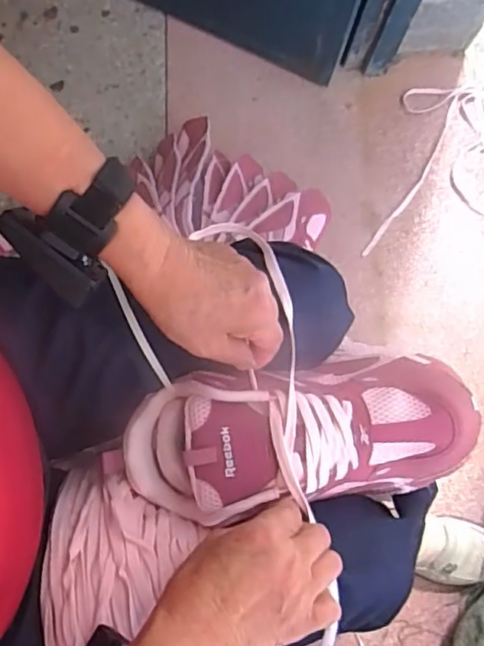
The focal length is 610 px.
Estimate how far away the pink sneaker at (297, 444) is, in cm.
46.3
